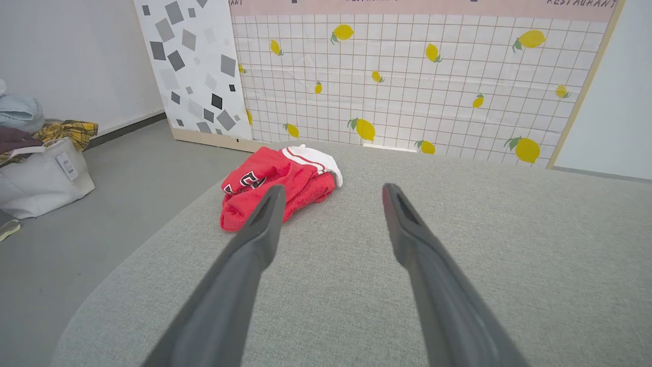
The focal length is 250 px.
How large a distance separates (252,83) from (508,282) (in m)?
1.136

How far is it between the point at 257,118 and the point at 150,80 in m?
1.044

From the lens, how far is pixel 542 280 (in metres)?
0.243

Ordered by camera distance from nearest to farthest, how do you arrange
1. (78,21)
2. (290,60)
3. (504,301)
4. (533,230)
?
1. (504,301)
2. (533,230)
3. (290,60)
4. (78,21)

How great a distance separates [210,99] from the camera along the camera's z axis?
1.238 meters

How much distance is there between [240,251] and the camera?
2.89 inches

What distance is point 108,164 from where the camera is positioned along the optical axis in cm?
127.4

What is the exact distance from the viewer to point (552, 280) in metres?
0.242

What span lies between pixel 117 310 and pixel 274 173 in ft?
0.741

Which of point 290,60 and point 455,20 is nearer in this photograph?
point 455,20

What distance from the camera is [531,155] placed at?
88.4cm

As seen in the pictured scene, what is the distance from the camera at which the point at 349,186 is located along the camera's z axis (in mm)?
393

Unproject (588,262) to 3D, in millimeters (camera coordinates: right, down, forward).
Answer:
(289, 97, 257)

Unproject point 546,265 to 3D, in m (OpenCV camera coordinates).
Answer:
(0.237, 0.098, 0.256)

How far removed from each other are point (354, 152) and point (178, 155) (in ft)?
3.912

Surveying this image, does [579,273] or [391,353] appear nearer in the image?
[391,353]

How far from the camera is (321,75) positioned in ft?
3.269

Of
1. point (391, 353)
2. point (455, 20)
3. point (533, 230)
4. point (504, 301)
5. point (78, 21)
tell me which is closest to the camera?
point (391, 353)

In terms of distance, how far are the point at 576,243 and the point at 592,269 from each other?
3.8 centimetres

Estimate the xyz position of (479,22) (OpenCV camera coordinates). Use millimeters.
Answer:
(478, -473, 751)

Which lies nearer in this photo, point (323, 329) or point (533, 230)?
point (323, 329)

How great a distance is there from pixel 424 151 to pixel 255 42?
82.2cm

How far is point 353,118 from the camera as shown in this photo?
3.413ft
